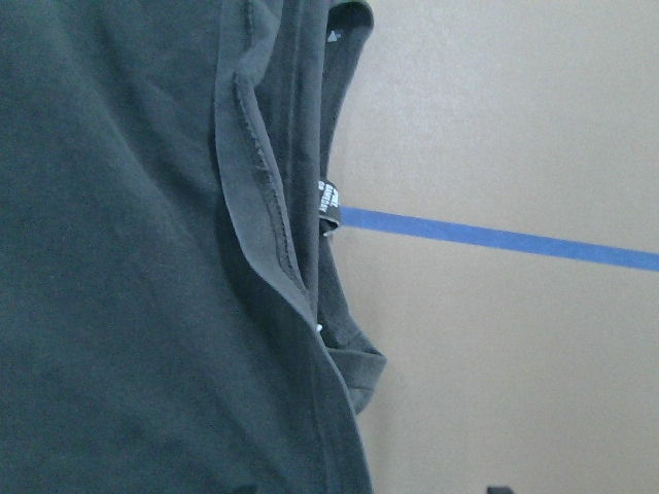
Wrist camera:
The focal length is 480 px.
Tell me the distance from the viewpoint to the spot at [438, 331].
235 millimetres
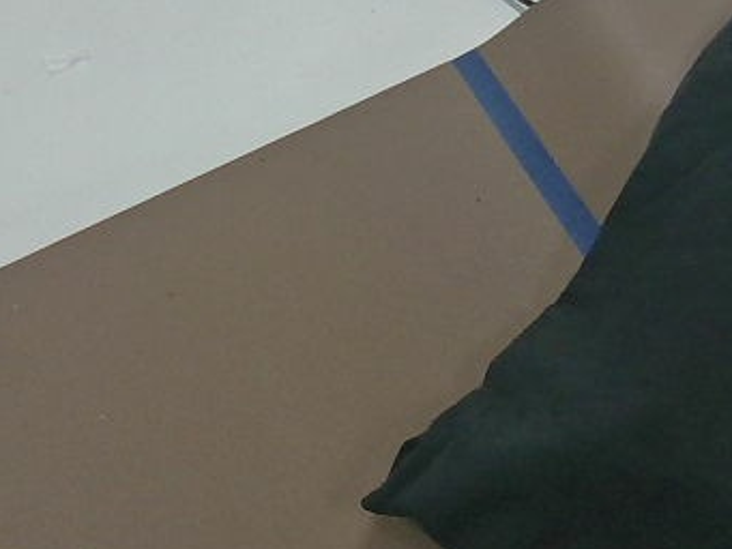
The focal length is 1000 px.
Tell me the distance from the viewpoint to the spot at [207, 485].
302 millimetres
